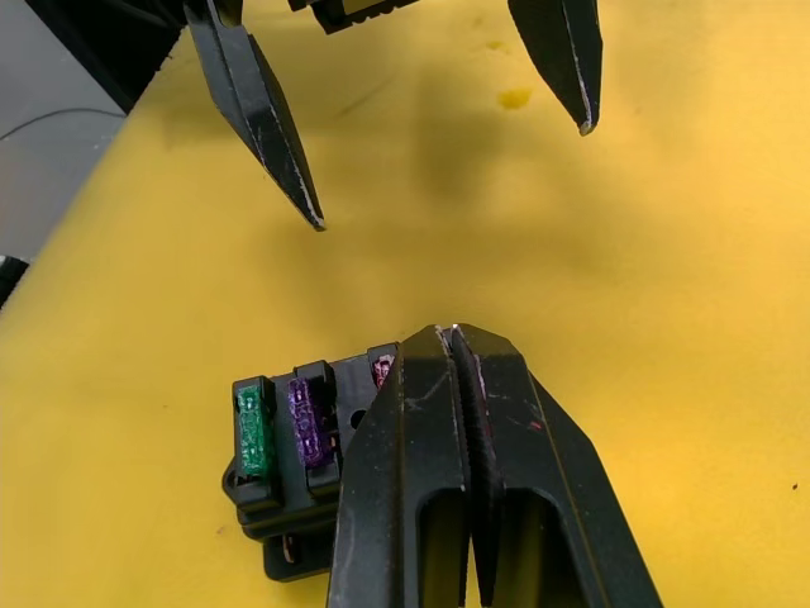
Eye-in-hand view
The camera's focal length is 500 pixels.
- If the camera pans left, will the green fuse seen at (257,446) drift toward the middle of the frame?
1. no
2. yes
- 2
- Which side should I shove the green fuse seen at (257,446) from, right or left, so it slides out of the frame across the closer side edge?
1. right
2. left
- 1
